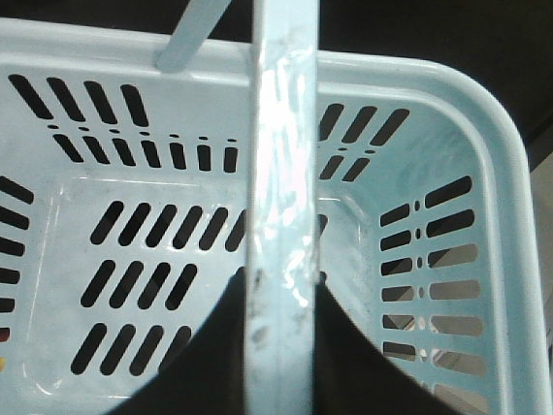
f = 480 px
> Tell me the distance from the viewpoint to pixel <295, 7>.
10.1 centimetres
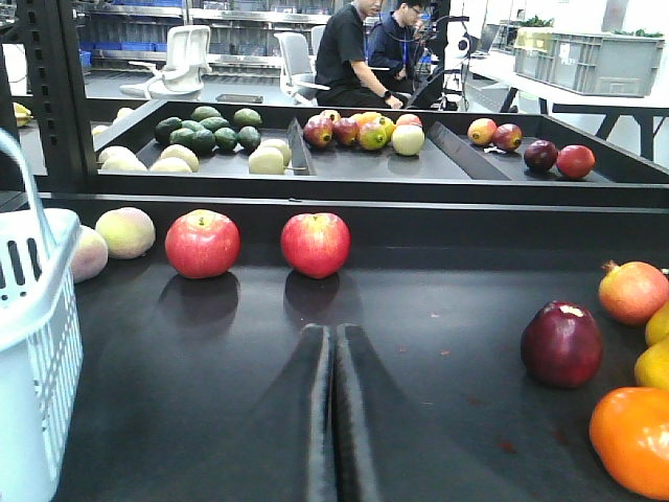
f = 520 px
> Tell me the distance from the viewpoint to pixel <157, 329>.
60.5 centimetres
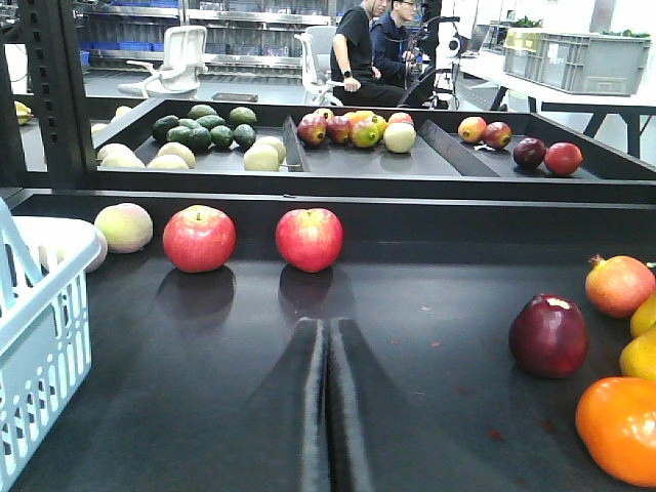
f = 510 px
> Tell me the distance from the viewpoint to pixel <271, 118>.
159.9 centimetres
